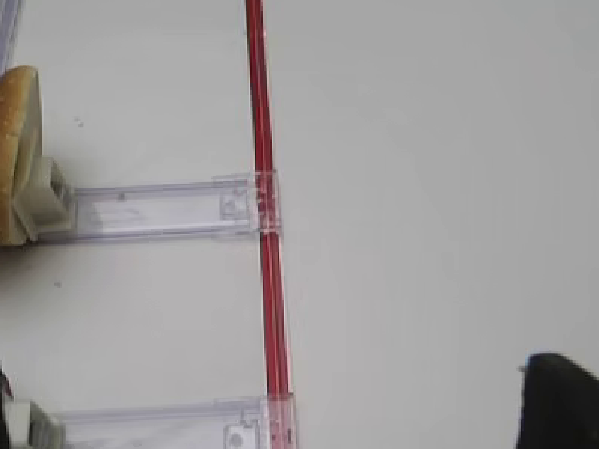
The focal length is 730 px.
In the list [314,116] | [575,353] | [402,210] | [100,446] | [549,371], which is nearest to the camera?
[549,371]

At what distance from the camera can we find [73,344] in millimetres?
355

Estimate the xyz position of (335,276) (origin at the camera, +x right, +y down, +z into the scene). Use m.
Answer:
(0.018, 0.026, 0.377)

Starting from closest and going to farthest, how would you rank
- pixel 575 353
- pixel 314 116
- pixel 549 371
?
1. pixel 549 371
2. pixel 575 353
3. pixel 314 116

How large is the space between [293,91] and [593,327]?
0.692 ft

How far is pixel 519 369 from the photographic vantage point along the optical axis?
1.152ft

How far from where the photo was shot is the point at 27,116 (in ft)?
1.109

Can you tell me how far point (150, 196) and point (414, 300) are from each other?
0.500ft

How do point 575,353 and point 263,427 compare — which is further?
point 575,353

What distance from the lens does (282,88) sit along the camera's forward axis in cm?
44.6

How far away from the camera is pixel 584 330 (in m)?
0.362

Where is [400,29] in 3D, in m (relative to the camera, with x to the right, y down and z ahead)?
(0.065, -0.125, 0.473)

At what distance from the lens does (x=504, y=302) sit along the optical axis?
37.0 cm

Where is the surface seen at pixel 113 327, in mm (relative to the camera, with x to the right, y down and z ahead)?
(-91, 51, 360)

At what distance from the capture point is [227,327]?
36.1 centimetres

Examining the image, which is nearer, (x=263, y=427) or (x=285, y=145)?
(x=263, y=427)

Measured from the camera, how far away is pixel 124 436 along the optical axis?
332 mm

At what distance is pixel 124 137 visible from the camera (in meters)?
0.424

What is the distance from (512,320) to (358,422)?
0.092 m

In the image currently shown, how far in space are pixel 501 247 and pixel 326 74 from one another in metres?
0.151

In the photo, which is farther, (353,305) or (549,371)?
(353,305)

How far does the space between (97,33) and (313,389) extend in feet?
0.901

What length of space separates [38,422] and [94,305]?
0.078 meters
